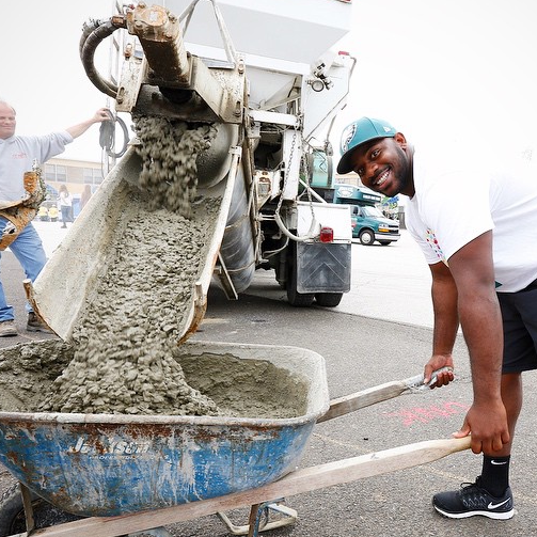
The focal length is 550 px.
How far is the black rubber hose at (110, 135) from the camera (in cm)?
350.6
